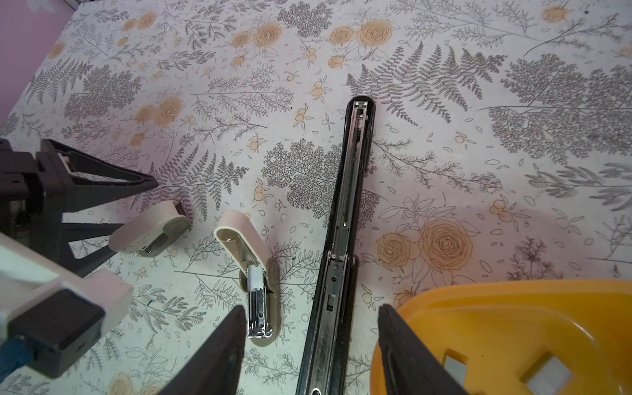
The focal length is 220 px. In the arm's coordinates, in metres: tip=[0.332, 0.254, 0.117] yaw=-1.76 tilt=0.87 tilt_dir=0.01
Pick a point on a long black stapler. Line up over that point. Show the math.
Long black stapler: pixel (345, 212)
Going straight down, the gripper lands at: (335, 305)
Offset right in the picture ≈ 0.013 m
Offset up in the picture ≈ 0.065 m
Picture right, in the arm's axes = (cos(yaw), sin(yaw)) = (cos(-1.76), sin(-1.76)) = (-0.188, -0.982)
Picture up, in the arm's axes = (-sin(yaw), cos(yaw)) = (0.982, -0.188)
Move = offset right × picture right + offset up × picture up = 0.013 × (-0.188, -0.982) + 0.065 × (0.982, -0.188) = (0.061, -0.025) m
New position = tip + move = (0.332, 0.254) + (0.061, -0.025) = (0.393, 0.229) m
Length of the move = √(0.061² + (-0.025)²) = 0.066 m
Lined up already (within 0.02 m)? 0.066 ≥ 0.02, so no
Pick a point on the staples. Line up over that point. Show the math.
Staples: pixel (547, 376)
Going straight down, the gripper lands at: (335, 305)
Offset right in the picture ≈ 0.131 m
Offset up in the picture ≈ -0.039 m
Picture right, in the arm's axes = (cos(yaw), sin(yaw)) = (cos(-1.76), sin(-1.76)) = (-0.188, -0.982)
Picture up, in the arm's axes = (-sin(yaw), cos(yaw)) = (0.982, -0.188)
Move = offset right × picture right + offset up × picture up = 0.131 × (-0.188, -0.982) + (-0.039) × (0.982, -0.188) = (-0.063, -0.121) m
New position = tip + move = (0.332, 0.254) + (-0.063, -0.121) = (0.269, 0.133) m
Length of the move = √((-0.063)² + (-0.121)²) = 0.136 m
Lined up already (within 0.02 m)? 0.136 ≥ 0.02, so no
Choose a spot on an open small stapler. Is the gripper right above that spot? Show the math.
Open small stapler: pixel (255, 271)
Going straight down, the gripper lands at: (335, 305)
Offset right in the picture ≈ -0.067 m
Offset up in the picture ≈ 0.024 m
Picture right, in the arm's axes = (cos(yaw), sin(yaw)) = (cos(-1.76), sin(-1.76)) = (-0.188, -0.982)
Picture up, in the arm's axes = (-sin(yaw), cos(yaw)) = (0.982, -0.188)
Move = offset right × picture right + offset up × picture up = -0.067 × (-0.188, -0.982) + 0.024 × (0.982, -0.188) = (0.036, 0.061) m
New position = tip + move = (0.332, 0.254) + (0.036, 0.061) = (0.368, 0.315) m
Length of the move = √(0.036² + 0.061²) = 0.071 m
Lined up (within 0.02 m)? 0.071 ≥ 0.02, so no
